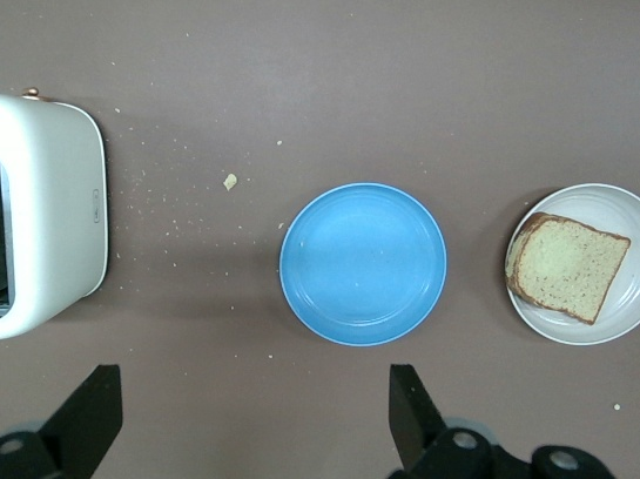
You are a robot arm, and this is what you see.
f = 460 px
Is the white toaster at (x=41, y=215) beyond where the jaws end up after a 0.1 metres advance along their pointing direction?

yep

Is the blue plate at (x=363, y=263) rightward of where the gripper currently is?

yep

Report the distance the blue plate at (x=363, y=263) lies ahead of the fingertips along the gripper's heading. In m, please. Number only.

0.389

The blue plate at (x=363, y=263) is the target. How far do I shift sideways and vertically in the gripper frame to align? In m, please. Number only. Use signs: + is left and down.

-0.105, 0.047

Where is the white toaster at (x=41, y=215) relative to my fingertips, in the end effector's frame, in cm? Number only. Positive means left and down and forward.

20.6, -3.0, 24.0

